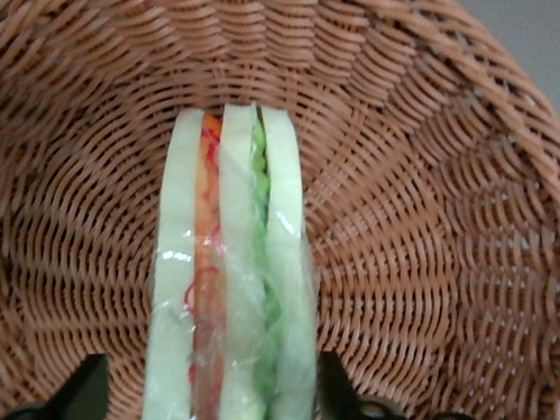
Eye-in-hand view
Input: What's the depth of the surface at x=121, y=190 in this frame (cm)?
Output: Approx. 20.3 cm.
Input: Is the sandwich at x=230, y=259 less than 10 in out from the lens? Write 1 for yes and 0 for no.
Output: 1
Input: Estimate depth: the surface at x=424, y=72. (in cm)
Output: Approx. 16.4 cm.
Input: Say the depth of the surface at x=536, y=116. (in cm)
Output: Approx. 15.3 cm.
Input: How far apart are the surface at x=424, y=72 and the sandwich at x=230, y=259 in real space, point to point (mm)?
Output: Approx. 102 mm.
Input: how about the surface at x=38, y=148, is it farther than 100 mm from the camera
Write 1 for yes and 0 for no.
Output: 1
